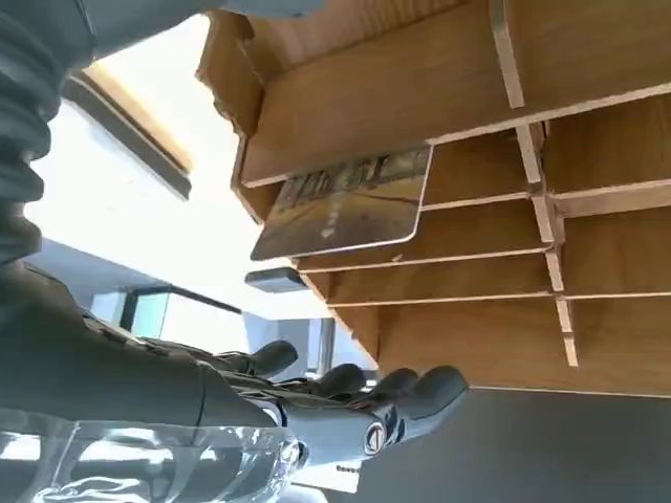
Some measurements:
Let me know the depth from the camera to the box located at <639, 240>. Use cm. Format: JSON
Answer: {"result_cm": 15.9}
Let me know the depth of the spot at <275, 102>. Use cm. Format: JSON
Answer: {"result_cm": 17.9}
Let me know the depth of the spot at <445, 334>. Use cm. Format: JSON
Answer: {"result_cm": 23.3}
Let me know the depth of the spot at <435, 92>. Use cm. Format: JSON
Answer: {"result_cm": 13.8}
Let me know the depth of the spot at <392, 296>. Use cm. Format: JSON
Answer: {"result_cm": 19.9}
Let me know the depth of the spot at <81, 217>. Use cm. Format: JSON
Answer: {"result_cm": 41.8}
